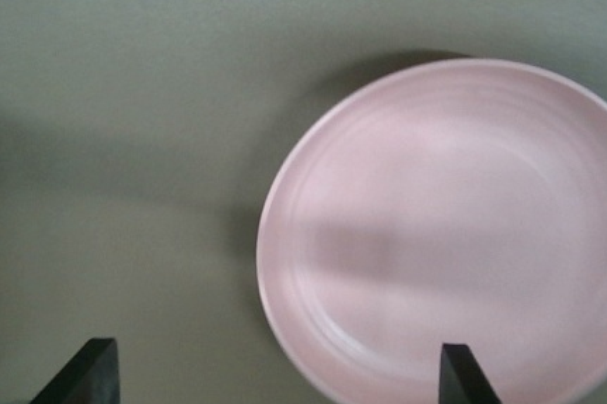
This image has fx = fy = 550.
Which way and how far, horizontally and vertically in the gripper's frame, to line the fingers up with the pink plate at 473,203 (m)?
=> right by 0.092 m and up by 0.033 m
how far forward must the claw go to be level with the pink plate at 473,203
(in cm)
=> 11.9 cm
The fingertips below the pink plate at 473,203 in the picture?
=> yes
